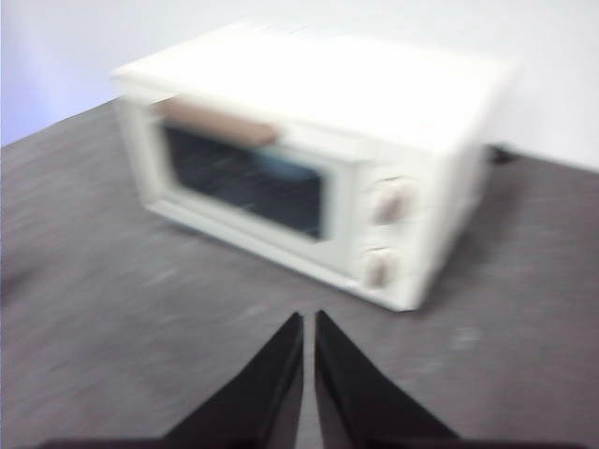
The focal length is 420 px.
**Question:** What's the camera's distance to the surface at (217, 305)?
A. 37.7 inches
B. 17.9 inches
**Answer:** B.

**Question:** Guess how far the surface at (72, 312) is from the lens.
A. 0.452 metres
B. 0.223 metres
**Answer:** A.

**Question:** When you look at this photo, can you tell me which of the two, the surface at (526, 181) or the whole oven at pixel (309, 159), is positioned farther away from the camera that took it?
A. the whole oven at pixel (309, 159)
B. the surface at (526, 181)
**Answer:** B.

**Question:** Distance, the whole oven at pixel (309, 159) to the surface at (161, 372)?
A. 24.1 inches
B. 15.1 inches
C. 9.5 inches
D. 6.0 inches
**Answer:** C.

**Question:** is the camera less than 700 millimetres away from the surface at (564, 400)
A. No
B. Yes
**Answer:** B.

